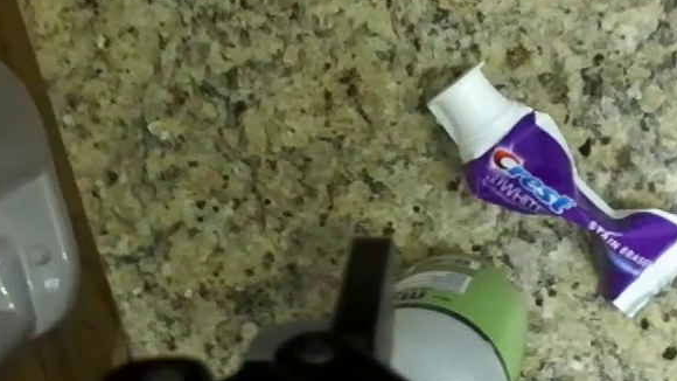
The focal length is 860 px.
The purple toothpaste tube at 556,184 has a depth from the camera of 34.5 centimetres.
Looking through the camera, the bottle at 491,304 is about 32.2 centimetres away.
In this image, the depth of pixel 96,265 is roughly 142.4 centimetres.
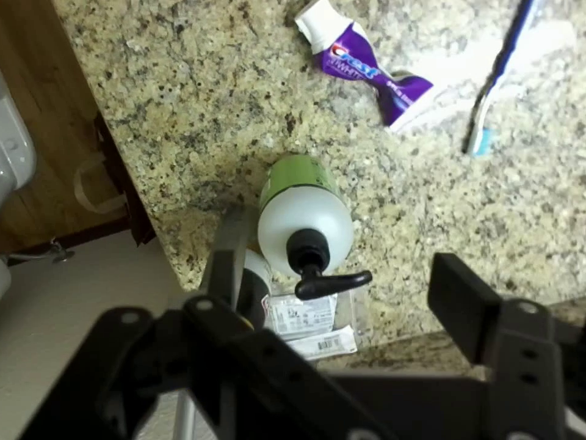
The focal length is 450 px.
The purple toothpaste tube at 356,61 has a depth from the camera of 35.1 centimetres.
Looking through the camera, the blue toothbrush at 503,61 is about 37.8 centimetres away.
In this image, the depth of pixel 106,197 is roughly 93.3 centimetres.
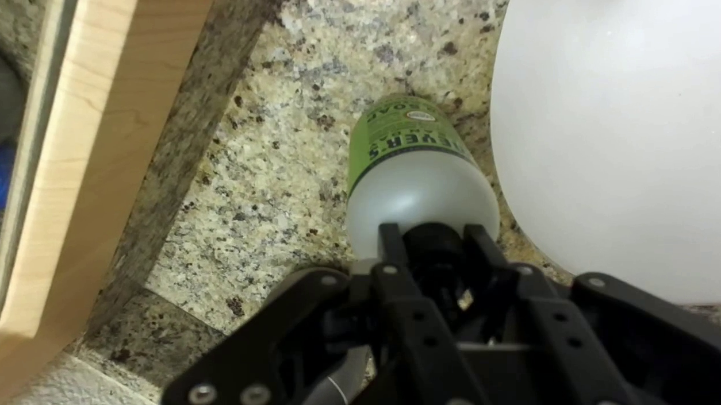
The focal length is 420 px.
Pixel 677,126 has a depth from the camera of 26.3 centimetres.
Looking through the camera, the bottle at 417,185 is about 16.8 centimetres away.
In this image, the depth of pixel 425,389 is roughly 7.3 centimetres.
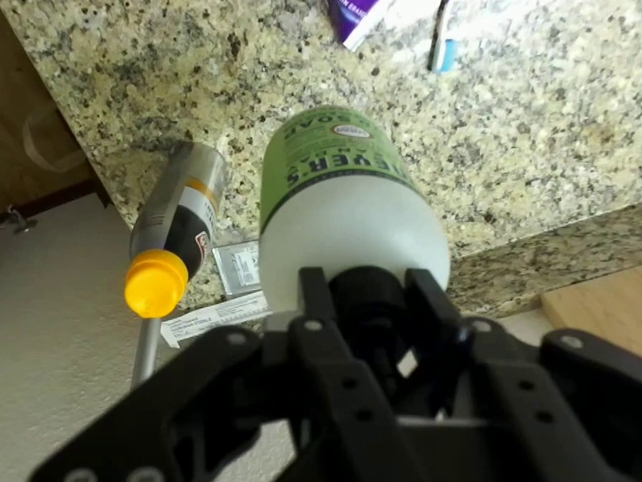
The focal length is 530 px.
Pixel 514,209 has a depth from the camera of 49.8 centimetres.
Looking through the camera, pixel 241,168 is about 46.0 centimetres away.
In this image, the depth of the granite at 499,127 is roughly 45.9 centimetres.
